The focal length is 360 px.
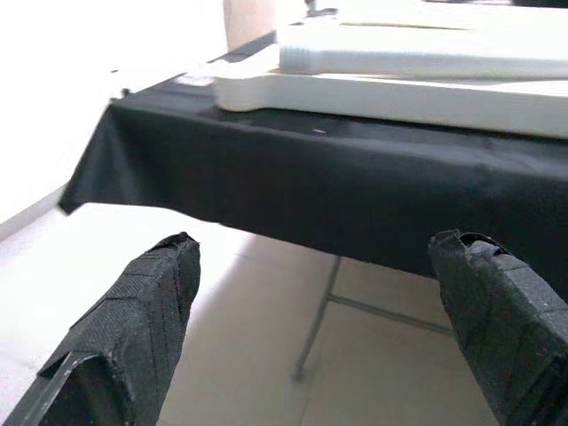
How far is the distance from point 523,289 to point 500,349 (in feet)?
0.044

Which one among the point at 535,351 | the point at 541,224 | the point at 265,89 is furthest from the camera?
the point at 265,89

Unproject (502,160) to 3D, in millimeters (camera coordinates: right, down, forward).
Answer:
(161, -37, 264)

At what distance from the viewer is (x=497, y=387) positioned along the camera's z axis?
0.075m

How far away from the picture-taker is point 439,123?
0.312 metres

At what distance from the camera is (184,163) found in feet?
1.150

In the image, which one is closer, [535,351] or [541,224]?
[535,351]

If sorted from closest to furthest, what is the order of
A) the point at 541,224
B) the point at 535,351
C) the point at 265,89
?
the point at 535,351
the point at 541,224
the point at 265,89

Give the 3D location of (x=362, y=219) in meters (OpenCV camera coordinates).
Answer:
(0.064, 0.008, 0.295)

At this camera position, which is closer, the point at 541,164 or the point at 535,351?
the point at 535,351

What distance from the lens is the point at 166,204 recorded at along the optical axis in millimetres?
384

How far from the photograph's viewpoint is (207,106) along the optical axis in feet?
1.197

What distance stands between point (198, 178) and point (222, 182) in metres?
0.028

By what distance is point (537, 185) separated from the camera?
24.4 cm

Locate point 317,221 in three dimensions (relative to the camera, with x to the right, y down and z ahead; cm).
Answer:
(2.8, 1.0, 31.3)

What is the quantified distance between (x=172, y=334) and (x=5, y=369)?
117.5 cm

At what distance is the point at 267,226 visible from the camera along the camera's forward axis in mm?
336

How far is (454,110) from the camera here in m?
0.303

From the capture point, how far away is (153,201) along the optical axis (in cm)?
38.9

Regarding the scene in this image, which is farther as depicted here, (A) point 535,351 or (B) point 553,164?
(B) point 553,164

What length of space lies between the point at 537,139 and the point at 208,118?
28.3cm

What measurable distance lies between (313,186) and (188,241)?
8.37 inches

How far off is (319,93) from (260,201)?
0.113m
